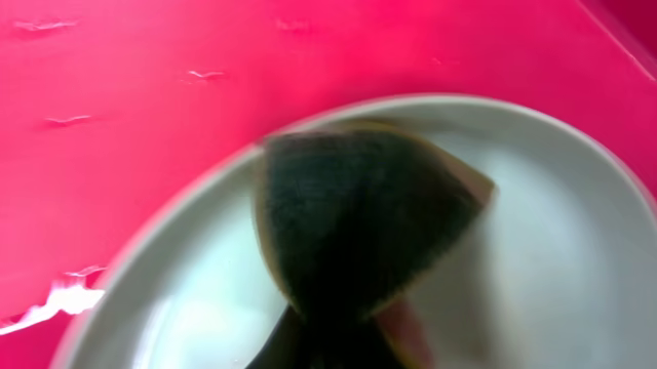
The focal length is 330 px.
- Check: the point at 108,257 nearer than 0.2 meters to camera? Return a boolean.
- True
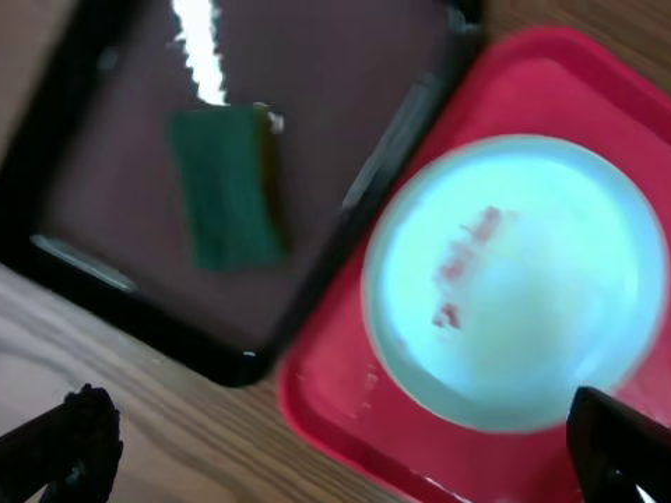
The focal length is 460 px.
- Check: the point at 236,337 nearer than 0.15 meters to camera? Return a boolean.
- False
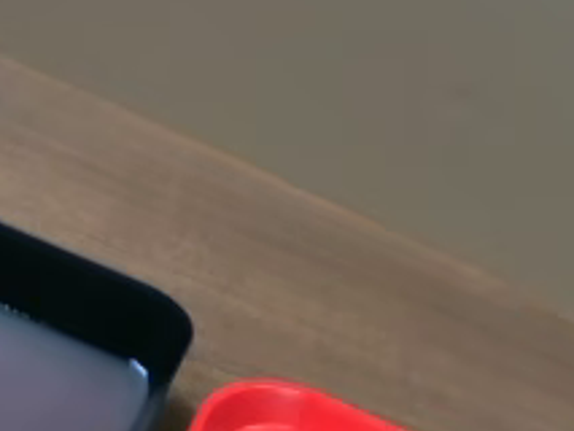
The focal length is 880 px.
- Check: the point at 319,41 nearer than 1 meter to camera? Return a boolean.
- True
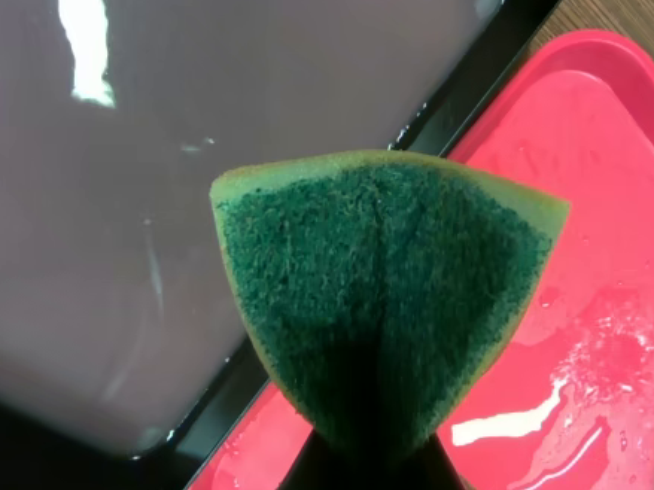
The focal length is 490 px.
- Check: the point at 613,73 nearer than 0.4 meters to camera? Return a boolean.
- True
